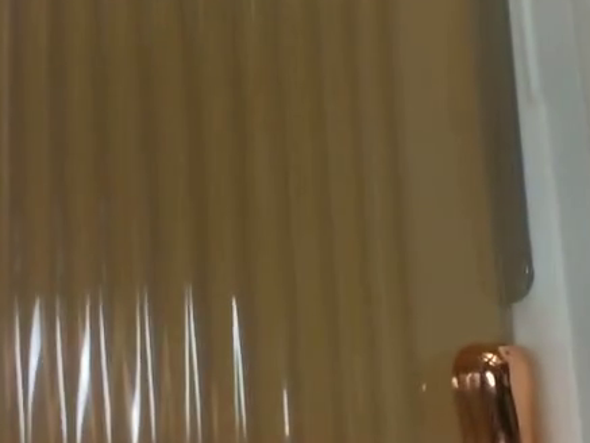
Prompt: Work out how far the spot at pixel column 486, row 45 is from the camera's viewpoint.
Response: Roughly 18.7 centimeters.

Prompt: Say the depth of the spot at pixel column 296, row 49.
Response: Roughly 18.5 centimeters.

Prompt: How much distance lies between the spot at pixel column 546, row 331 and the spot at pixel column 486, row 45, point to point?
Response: Roughly 6.6 centimeters.

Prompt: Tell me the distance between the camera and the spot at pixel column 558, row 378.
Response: Roughly 16.1 centimeters.

